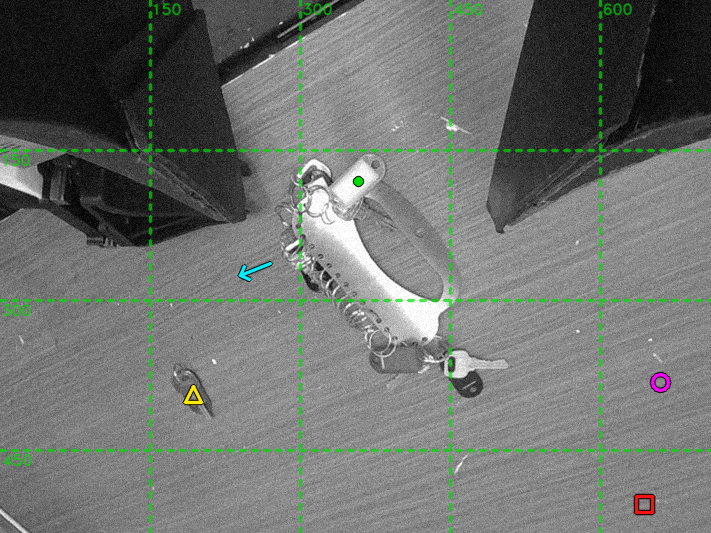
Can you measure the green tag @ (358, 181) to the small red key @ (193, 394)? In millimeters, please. Just about 246 mm.
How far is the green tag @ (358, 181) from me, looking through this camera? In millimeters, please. Maybe 315 mm.
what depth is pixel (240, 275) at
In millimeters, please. Depth: 358 mm.
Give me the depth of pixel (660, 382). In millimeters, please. I'd estimate 349 mm.
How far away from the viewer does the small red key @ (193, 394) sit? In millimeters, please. Estimated at 396 mm.
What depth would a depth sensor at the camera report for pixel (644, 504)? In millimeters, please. I'd estimate 386 mm.
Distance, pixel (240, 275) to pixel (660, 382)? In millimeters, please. Around 352 mm.
